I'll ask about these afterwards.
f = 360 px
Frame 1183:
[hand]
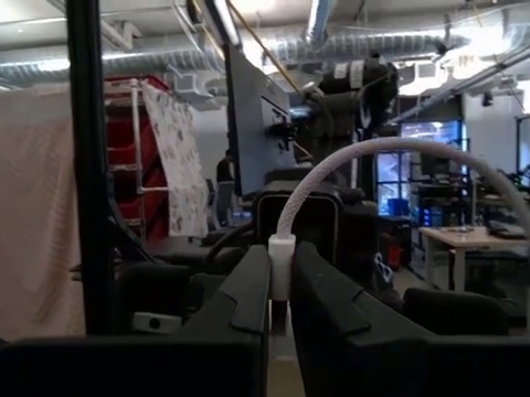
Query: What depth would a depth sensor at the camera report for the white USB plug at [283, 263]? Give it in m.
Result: 0.09
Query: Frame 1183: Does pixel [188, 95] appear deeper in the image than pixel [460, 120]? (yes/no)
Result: no
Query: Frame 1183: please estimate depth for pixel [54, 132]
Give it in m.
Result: 1.94
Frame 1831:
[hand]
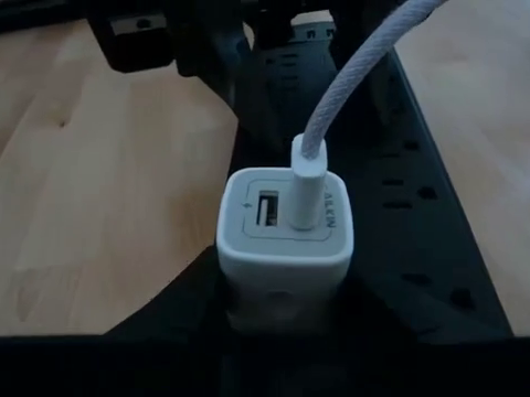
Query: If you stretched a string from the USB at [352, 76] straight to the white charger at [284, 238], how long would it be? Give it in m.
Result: 0.04
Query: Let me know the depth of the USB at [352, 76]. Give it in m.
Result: 0.08
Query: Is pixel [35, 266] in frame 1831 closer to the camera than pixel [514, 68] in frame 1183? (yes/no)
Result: yes
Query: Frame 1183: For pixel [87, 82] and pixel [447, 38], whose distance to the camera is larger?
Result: pixel [447, 38]
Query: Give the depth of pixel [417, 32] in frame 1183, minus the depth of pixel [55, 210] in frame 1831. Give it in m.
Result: 3.79
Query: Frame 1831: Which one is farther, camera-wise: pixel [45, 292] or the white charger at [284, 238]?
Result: pixel [45, 292]
